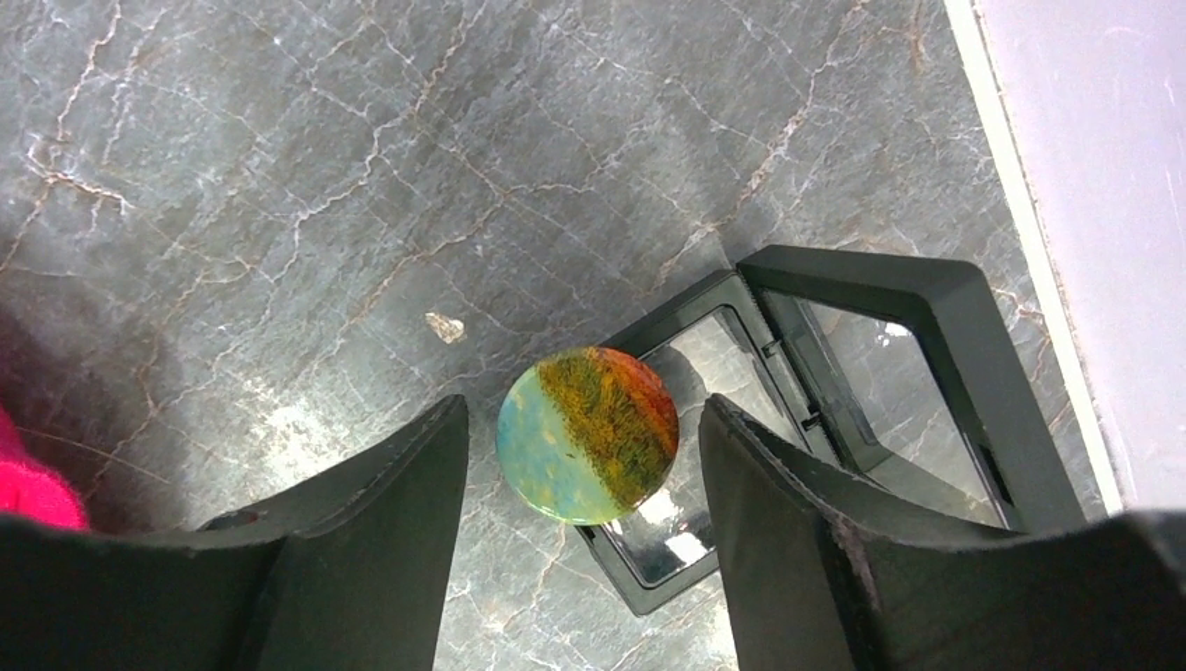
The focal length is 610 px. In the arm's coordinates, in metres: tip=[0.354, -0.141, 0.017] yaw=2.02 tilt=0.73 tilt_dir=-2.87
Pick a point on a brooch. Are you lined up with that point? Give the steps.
Brooch: at (588, 435)
Where the gripper would land if it went straight down: (583, 405)
Gap right in the picture ≈ 0.000 m
Gap up in the picture ≈ -0.004 m
Picture right, in the arm's axes = (cos(yaw), sin(yaw)) = (cos(2.02), sin(2.02)) = (-0.434, 0.901)
Picture up, in the arm's axes = (-sin(yaw), cos(yaw)) = (-0.901, -0.434)
Move = gap right * picture right + gap up * picture up = 0.000 * (-0.434, 0.901) + (-0.004) * (-0.901, -0.434) = (0.004, 0.002) m
New position = tip + move = (0.354, -0.141) + (0.004, 0.002) = (0.358, -0.139) m
Distance to move = sqrt(0.004^2 + 0.002^2) = 0.004 m
Lined up (within 0.02 m)? 0.004 < 0.02, so yes
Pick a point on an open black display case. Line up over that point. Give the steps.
Open black display case: at (895, 322)
Where the gripper would land if it went straight down: (583, 405)
Gap right in the picture ≈ 0.043 m
Gap up in the picture ≈ 0.028 m
Picture right, in the arm's axes = (cos(yaw), sin(yaw)) = (cos(2.02), sin(2.02)) = (-0.434, 0.901)
Picture up, in the arm's axes = (-sin(yaw), cos(yaw)) = (-0.901, -0.434)
Move = gap right * picture right + gap up * picture up = 0.043 * (-0.434, 0.901) + 0.028 * (-0.901, -0.434) = (-0.044, 0.027) m
New position = tip + move = (0.354, -0.141) + (-0.044, 0.027) = (0.310, -0.114) m
Distance to move = sqrt((-0.044)^2 + 0.027^2) = 0.052 m
Lined up before moving (within 0.02 m)? 0.052 >= 0.02, so no
